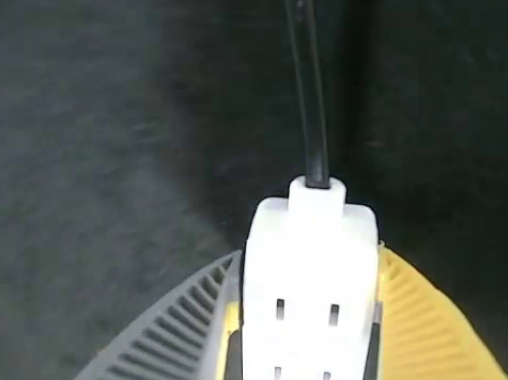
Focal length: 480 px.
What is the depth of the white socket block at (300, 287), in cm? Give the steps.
Actual span: about 2.9 cm
Edges: (244, 283), (375, 294)
Span in the image = sqrt((375 - 244)^2 + (294 - 283)^2) = 131 px
Distance from the camera = focal length * actual span / span in the image = 480 * 2.9 / 131 = 10.6 cm
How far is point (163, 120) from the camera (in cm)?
11.0
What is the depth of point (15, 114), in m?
0.110
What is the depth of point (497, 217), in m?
0.123
